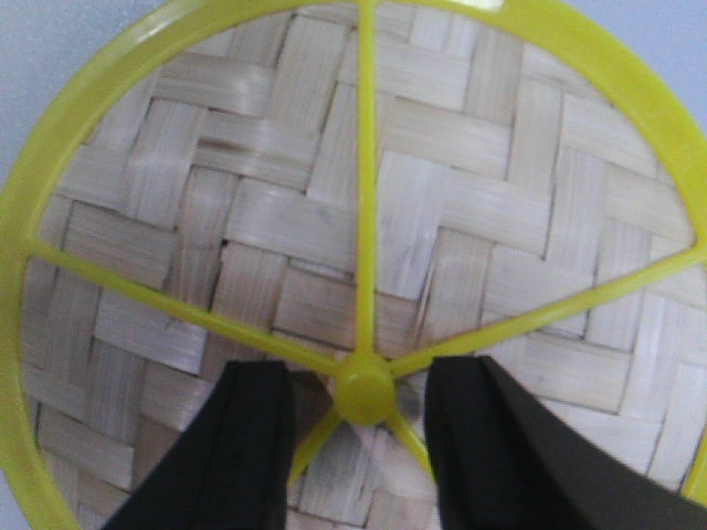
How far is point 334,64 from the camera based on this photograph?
140 mm

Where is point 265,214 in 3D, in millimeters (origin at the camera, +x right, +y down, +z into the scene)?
(-21, -9, 135)

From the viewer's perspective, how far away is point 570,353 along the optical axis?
5.45 inches

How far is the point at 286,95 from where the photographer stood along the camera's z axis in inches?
5.49

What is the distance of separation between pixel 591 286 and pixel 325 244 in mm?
68

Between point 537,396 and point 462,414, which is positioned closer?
point 462,414

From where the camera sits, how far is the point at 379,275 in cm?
13.2

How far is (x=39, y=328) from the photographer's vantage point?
0.487 ft

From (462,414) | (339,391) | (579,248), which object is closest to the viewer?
(462,414)

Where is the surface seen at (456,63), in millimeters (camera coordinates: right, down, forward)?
(28, -49, 142)

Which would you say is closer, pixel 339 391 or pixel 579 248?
pixel 339 391

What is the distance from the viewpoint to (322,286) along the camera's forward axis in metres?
0.132

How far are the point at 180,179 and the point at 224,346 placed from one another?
1.72 inches

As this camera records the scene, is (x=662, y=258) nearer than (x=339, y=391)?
No

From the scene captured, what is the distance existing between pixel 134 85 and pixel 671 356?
15.9cm

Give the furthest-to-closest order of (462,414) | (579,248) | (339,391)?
1. (579,248)
2. (339,391)
3. (462,414)

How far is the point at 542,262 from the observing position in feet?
0.449

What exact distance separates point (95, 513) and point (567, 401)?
13.1cm

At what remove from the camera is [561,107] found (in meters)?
0.143

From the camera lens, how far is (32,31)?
16.7cm

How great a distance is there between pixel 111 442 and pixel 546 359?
0.379 ft

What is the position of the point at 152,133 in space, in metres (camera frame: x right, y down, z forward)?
(-0.051, -0.031, 0.142)
